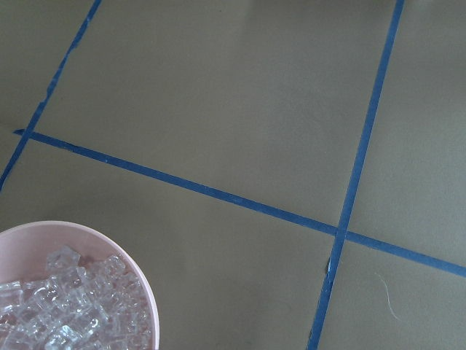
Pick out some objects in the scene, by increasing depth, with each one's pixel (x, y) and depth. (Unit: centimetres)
pink bowl: [25, 249]; 32.3 cm
clear plastic cube: [65, 257]; 34.2 cm

